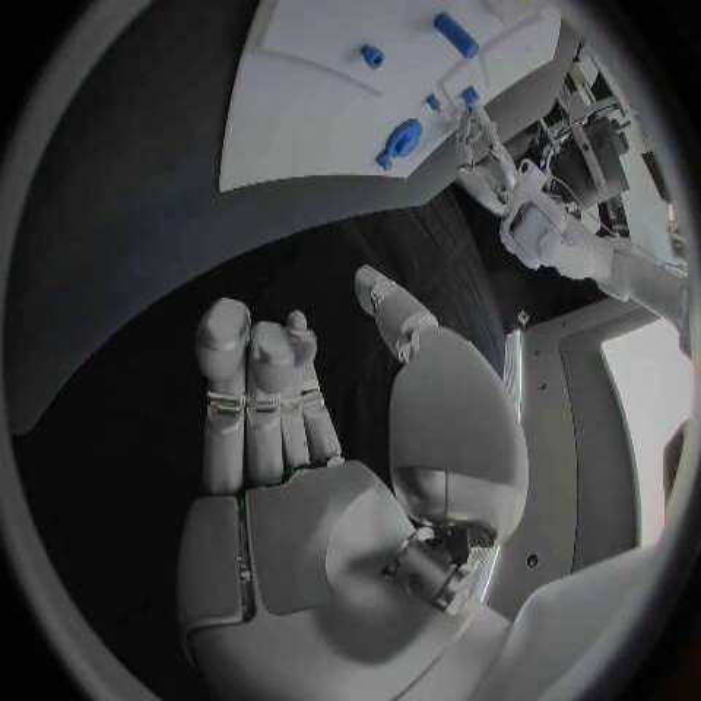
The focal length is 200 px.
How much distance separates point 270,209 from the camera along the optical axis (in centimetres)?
23.1

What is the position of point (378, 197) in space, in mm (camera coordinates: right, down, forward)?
(81, -297, 419)

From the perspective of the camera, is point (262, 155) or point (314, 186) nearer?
point (262, 155)

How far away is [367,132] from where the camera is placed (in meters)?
0.181

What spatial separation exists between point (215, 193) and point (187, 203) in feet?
0.095

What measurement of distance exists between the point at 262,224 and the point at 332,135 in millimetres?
140

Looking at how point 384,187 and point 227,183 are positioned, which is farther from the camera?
point 384,187

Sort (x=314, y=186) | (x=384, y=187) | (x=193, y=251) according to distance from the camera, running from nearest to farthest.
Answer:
1. (x=193, y=251)
2. (x=314, y=186)
3. (x=384, y=187)

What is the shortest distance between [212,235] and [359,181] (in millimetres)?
256

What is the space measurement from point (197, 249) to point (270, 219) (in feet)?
0.358

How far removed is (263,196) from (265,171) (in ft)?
0.146

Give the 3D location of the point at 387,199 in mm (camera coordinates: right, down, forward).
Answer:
(112, -322, 458)

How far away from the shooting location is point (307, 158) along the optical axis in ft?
0.580

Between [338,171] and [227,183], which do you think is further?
[338,171]

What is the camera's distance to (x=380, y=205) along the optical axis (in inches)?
18.44

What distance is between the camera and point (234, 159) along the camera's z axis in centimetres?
12.2

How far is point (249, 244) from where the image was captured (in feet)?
0.859

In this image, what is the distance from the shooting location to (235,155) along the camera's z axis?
0.393 ft

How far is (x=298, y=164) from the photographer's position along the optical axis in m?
0.177

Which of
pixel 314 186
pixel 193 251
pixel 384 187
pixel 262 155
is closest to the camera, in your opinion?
pixel 262 155

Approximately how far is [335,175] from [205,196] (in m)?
0.188

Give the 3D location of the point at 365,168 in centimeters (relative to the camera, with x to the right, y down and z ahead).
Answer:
(3.2, -22.9, 25.8)

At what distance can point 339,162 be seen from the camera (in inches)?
8.42
